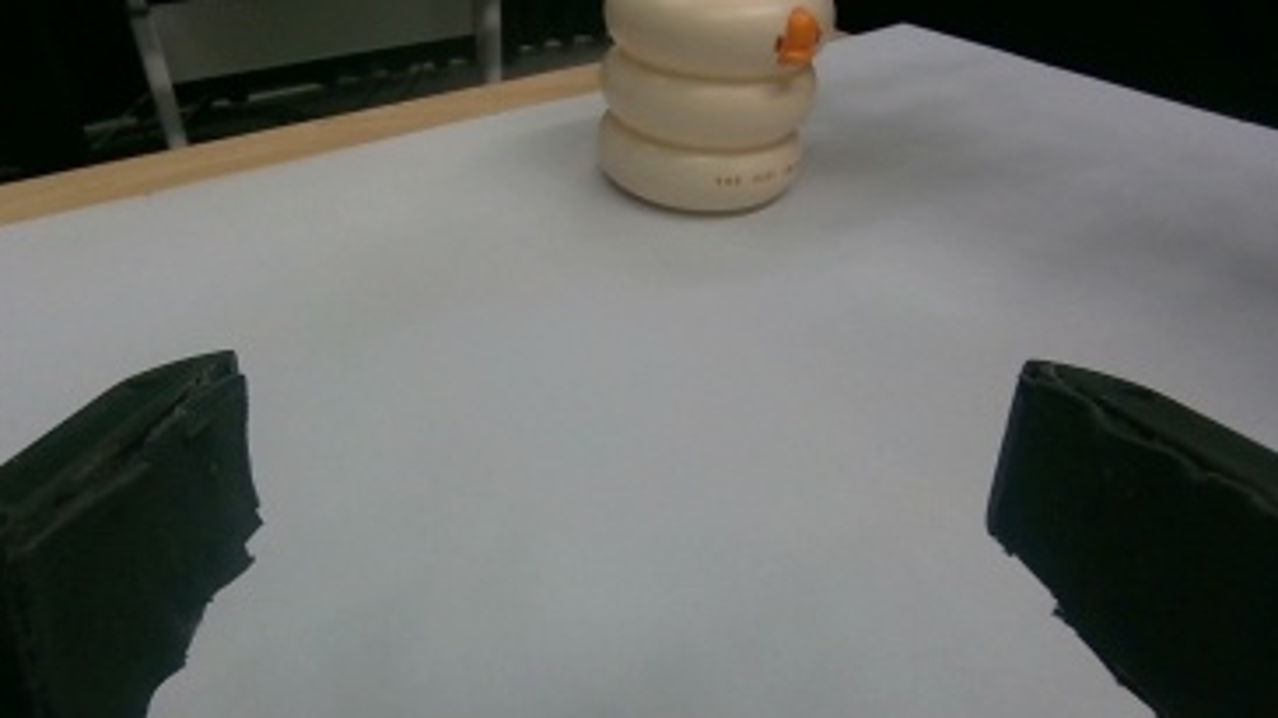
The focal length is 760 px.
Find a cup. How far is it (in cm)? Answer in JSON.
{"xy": [712, 85], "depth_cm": 32.7}
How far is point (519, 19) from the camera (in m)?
2.380
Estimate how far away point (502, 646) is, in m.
0.191
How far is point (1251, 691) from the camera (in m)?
0.061
